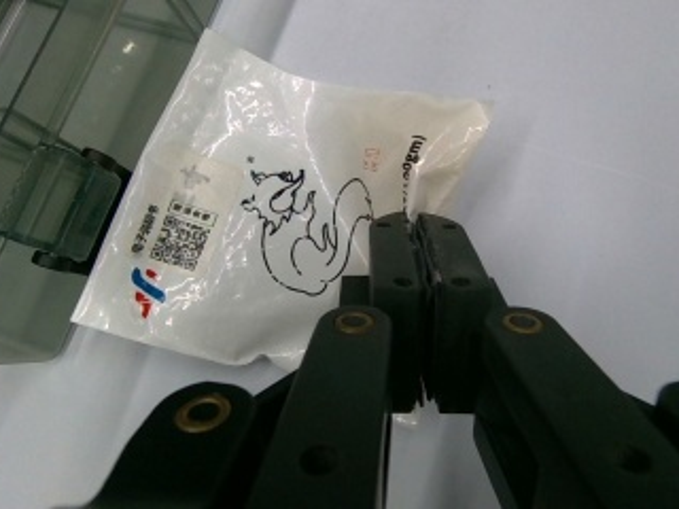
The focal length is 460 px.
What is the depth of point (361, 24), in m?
0.13
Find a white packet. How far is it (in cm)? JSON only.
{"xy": [285, 155], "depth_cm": 11.9}
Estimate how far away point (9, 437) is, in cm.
11.1
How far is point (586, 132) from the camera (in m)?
0.12
